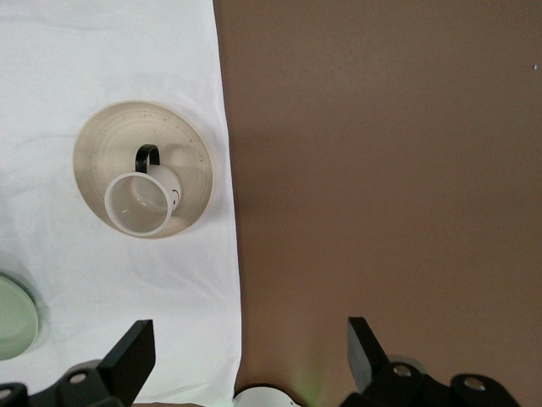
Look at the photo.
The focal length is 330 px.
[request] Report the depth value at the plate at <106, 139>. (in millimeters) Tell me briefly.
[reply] Looks like 525 millimeters.
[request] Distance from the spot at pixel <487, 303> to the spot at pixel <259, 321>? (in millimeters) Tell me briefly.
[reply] Roughly 434 millimeters.
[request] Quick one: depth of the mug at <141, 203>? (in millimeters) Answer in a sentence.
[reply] It's 560 millimeters away.
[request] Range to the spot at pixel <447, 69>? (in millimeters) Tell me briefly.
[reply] Looks like 492 millimeters.
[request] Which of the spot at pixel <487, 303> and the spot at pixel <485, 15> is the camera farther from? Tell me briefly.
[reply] The spot at pixel <487, 303>.
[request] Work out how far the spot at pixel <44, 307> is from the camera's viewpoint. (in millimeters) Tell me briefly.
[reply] About 628 millimeters.
